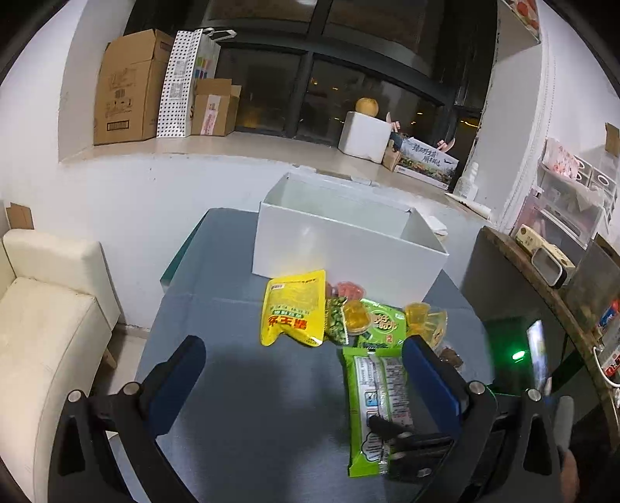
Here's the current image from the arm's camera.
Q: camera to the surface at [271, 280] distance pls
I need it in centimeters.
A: 36.5cm
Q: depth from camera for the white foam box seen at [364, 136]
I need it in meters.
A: 0.795m
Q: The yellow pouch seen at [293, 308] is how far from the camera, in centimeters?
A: 29.3cm
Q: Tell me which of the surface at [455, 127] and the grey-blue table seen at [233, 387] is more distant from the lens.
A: The surface at [455, 127]
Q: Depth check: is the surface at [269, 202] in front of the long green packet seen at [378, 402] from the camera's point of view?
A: No
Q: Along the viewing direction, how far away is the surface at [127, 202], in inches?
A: 18.9in
